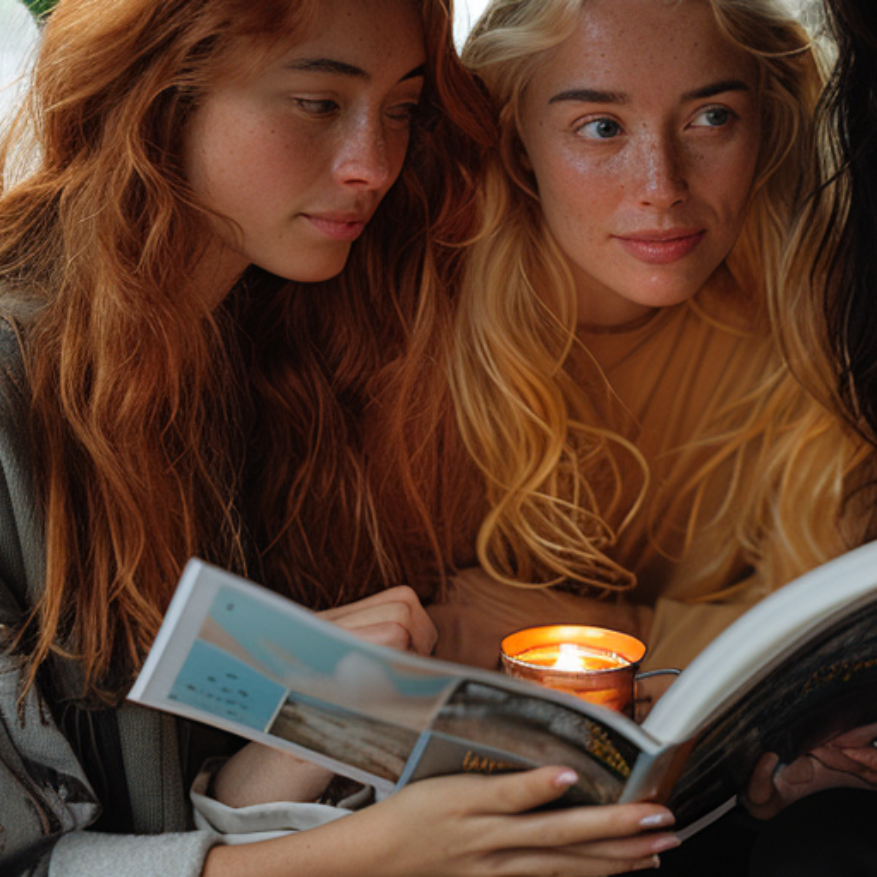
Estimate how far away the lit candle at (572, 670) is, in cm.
113.7
